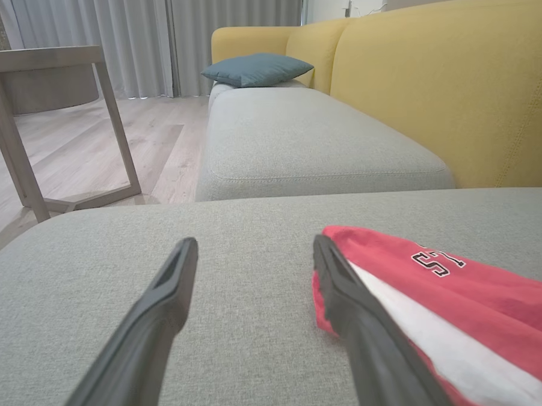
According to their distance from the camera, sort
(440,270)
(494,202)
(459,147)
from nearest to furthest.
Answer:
(440,270) < (494,202) < (459,147)

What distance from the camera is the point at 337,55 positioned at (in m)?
1.46

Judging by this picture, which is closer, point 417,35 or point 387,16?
point 417,35

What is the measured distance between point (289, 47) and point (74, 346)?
2.65 meters

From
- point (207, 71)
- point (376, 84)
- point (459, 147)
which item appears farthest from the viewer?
point (207, 71)

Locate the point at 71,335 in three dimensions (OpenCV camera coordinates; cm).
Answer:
(-15.5, 10.3, 21.0)

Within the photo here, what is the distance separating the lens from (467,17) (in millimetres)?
696

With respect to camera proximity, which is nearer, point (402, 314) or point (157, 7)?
point (402, 314)

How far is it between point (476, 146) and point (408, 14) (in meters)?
0.57

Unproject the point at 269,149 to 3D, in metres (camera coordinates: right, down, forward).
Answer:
(-0.004, -0.118, 0.656)

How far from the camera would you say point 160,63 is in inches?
129.71

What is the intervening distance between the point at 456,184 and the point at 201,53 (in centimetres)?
332.7

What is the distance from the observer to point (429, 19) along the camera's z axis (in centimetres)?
83.6

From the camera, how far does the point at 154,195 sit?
1.23 meters

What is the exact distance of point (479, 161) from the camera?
64.7cm

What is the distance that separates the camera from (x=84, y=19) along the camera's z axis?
9.811 feet

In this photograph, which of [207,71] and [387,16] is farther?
[207,71]

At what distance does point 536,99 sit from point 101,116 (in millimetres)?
2888

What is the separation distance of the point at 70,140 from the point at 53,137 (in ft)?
0.55

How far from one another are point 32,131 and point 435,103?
259.3cm

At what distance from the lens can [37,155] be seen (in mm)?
1658

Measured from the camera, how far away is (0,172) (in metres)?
1.43

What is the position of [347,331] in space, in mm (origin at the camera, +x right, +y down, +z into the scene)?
(21, 35, 80)
